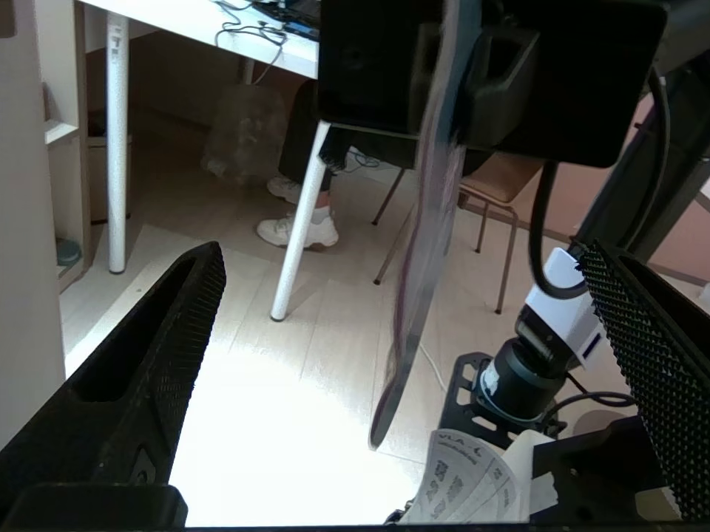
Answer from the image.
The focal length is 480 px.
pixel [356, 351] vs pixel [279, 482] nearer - pixel [279, 482]
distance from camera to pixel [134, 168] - 179 centimetres
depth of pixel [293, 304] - 147 centimetres
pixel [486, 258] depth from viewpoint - 207 centimetres
